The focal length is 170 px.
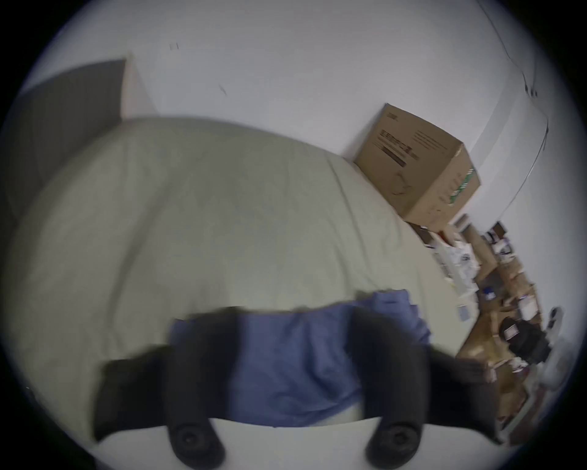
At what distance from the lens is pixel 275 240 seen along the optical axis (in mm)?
324

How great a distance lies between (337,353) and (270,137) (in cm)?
87.7

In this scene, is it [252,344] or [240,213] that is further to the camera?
[240,213]

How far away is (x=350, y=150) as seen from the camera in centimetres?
106.3

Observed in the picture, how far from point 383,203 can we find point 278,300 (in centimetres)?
73.4

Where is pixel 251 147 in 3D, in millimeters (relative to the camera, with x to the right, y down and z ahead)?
(-159, -331, 585)

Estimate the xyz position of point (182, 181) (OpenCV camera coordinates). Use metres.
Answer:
(-0.250, -0.121, 0.327)

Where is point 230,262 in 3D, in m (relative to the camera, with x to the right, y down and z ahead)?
(-0.097, 0.042, 0.256)

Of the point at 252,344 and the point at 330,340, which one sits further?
the point at 330,340

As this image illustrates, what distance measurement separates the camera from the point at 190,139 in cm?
47.3

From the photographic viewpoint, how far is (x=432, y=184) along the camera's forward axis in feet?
1.97

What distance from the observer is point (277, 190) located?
443 mm

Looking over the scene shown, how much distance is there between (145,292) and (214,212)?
19.0cm

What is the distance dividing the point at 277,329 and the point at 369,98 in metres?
1.22

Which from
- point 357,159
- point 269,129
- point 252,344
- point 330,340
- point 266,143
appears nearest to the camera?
point 252,344

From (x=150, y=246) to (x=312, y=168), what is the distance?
60.9 cm

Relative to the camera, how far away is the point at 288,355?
0.19m

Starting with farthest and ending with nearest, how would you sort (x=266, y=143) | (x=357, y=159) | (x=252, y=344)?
(x=357, y=159), (x=266, y=143), (x=252, y=344)

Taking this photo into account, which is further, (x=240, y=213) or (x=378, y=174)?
(x=378, y=174)

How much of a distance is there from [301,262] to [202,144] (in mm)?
503

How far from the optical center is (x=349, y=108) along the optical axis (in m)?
0.83

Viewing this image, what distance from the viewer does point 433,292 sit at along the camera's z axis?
17.02 inches

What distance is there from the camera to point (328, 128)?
0.92 metres
